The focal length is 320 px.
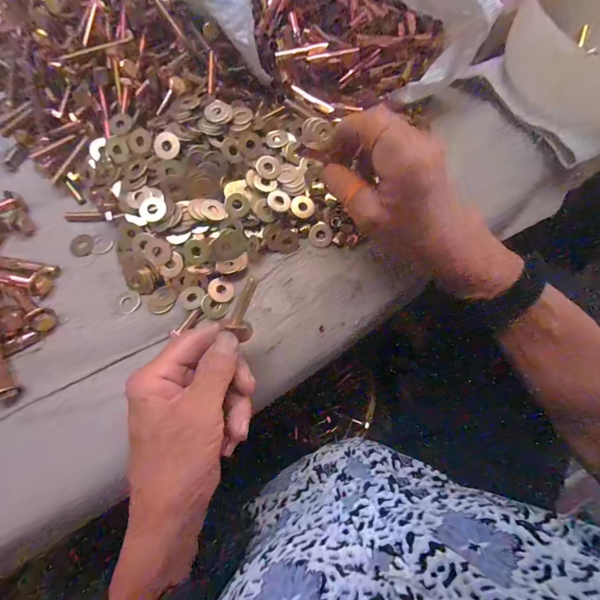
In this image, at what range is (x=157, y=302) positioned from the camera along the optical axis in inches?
10.24

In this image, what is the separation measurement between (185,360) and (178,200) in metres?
0.136

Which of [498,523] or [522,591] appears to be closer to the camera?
[522,591]

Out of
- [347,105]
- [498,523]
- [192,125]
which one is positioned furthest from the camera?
[347,105]

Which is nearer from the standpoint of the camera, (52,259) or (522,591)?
(522,591)

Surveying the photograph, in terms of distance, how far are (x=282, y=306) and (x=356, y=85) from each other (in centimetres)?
22.3

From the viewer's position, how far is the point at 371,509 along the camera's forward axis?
0.235 meters

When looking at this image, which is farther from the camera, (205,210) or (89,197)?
(89,197)

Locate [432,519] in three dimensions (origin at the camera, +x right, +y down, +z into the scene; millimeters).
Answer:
(94, 156, 225)

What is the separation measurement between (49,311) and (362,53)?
343 millimetres

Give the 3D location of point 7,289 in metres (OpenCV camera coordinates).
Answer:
(-0.229, -0.008, 0.247)

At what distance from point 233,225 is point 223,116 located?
0.094 m

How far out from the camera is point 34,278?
0.248 metres

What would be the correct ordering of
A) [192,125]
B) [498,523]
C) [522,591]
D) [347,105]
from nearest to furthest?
[522,591] → [498,523] → [192,125] → [347,105]

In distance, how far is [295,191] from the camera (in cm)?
28.1

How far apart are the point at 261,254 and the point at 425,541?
0.235 m

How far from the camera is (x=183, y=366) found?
19.2cm

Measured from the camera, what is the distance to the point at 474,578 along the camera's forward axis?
0.569 ft

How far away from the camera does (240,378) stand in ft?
0.673

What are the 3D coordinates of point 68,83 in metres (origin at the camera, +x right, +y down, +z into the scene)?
(-0.203, -0.189, 0.277)

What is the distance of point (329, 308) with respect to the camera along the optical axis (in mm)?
267

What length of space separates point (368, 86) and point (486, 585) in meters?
0.381

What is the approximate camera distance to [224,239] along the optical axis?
0.879ft
